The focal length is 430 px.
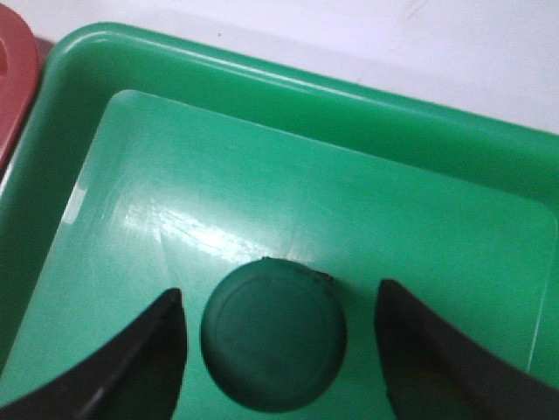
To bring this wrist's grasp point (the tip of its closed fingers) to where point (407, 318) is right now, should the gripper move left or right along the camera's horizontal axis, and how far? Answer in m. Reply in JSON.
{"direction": "right", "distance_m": 0.025}

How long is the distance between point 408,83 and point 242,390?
0.15m

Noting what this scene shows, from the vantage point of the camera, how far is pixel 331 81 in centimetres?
17.7

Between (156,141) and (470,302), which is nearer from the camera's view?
(470,302)

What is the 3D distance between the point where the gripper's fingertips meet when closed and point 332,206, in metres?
0.09

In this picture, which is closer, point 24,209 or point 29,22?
point 24,209

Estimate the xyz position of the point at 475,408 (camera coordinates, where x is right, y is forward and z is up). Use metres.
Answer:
(0.028, 0.062, -0.030)

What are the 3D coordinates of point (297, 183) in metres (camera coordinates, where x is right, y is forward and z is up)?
(0.010, 0.197, 0.008)

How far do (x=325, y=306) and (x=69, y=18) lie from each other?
19.8cm

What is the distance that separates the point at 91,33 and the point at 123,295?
0.376 ft

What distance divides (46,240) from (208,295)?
0.253 ft

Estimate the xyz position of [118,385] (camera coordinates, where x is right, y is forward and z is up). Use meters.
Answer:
(-0.026, 0.071, -0.030)

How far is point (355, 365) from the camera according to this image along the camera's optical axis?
0.598 feet

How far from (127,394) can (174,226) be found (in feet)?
0.42

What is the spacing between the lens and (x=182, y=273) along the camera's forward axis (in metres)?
0.19

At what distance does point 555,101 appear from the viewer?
0.640 ft

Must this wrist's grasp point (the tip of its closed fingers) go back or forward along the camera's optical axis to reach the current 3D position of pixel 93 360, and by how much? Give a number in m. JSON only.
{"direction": "back", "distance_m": 0.037}

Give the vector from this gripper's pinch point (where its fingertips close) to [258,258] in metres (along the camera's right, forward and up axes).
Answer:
(-0.011, 0.076, 0.006)

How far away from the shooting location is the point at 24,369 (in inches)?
7.40

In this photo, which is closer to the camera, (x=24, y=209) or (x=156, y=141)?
(x=24, y=209)

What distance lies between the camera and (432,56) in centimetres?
20.3

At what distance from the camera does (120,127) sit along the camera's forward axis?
207mm

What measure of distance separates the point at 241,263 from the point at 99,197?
0.242ft

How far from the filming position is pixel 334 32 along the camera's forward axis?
8.19 inches

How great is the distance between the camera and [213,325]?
0.11 meters
